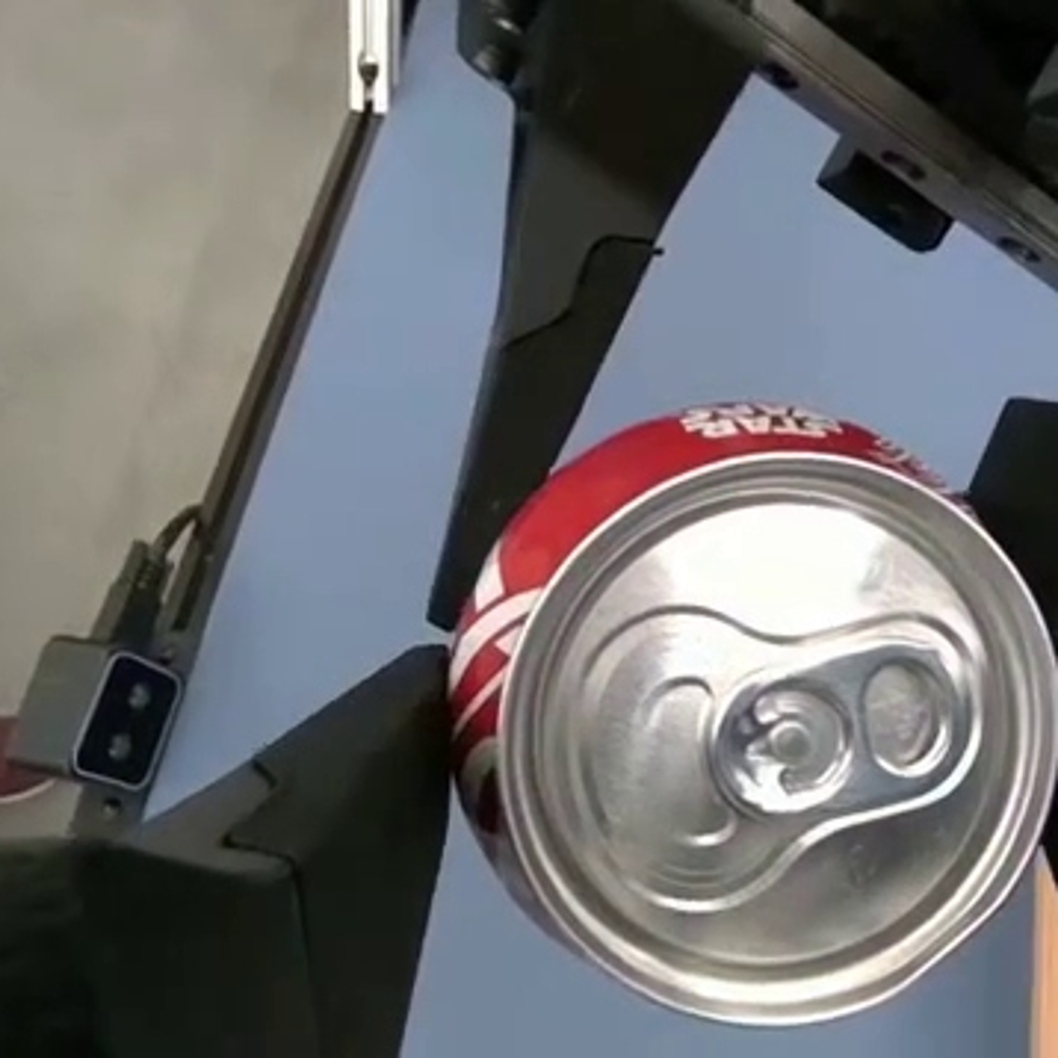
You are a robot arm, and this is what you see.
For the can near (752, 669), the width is 59 mm.
